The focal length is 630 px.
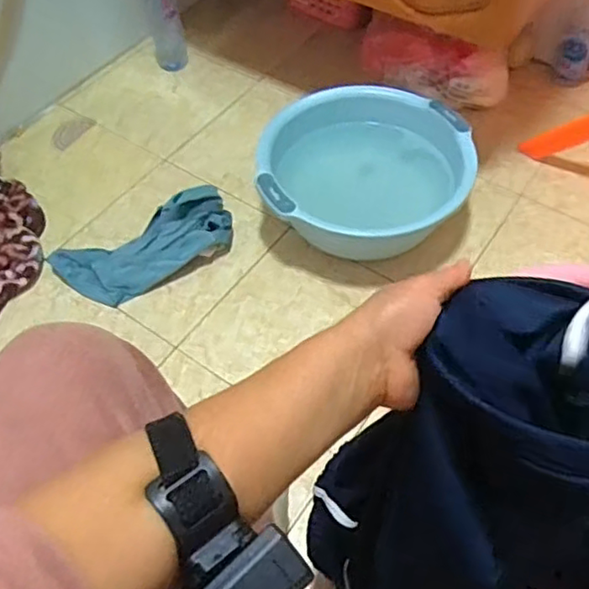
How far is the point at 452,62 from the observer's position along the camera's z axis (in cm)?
130.6

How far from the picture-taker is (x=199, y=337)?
40.84 inches

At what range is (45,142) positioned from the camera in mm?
1328

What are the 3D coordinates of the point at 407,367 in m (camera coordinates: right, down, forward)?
(0.070, 0.045, 0.394)

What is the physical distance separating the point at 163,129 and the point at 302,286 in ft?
1.646

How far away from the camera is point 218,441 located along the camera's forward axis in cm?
33.2

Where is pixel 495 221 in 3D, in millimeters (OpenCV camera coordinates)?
(375, -137, 1176)

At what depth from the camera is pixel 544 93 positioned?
147.7 cm

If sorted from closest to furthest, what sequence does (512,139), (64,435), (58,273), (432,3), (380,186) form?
1. (64,435)
2. (432,3)
3. (58,273)
4. (380,186)
5. (512,139)

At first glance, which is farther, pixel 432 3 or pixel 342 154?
pixel 342 154

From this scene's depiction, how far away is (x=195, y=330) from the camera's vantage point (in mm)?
1043

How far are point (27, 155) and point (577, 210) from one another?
111.0cm

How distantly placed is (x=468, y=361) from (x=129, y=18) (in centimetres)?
131.5

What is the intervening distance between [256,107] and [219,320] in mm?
543

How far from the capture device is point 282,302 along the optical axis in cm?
108.1

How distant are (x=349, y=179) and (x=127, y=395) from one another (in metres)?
0.848

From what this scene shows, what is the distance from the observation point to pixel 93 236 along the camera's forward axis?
3.829 ft

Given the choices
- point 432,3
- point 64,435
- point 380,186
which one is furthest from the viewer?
point 380,186

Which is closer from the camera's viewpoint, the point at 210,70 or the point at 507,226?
the point at 507,226

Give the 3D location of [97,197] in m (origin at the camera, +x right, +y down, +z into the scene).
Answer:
(-0.382, -0.188, 1.226)

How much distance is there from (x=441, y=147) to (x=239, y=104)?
1.560 ft

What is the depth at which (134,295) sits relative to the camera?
1.082 metres

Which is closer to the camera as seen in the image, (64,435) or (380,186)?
(64,435)
